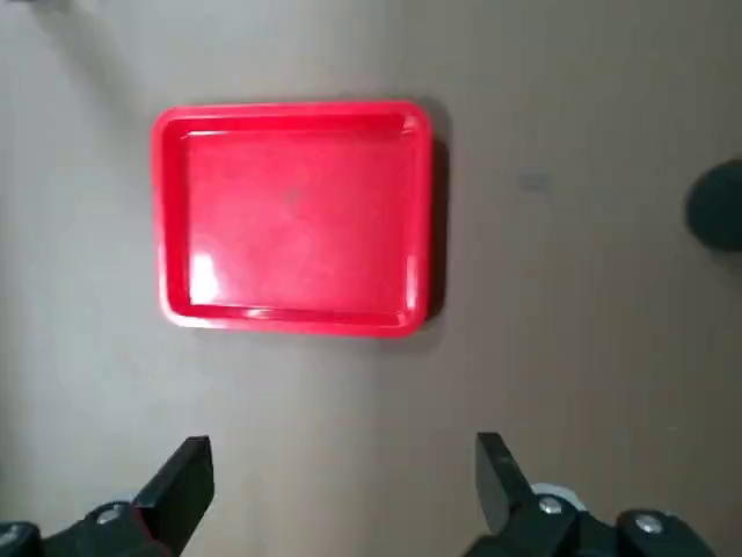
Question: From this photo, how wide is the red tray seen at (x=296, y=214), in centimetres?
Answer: 35

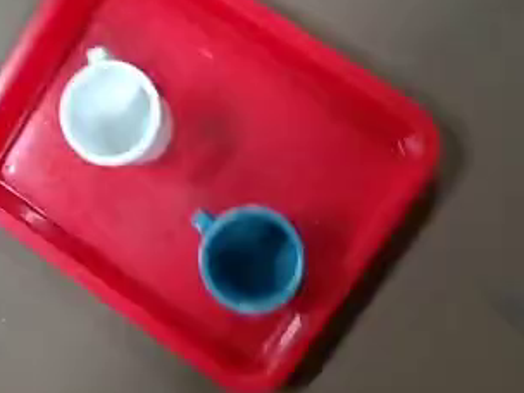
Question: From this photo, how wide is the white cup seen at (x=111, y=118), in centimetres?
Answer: 9

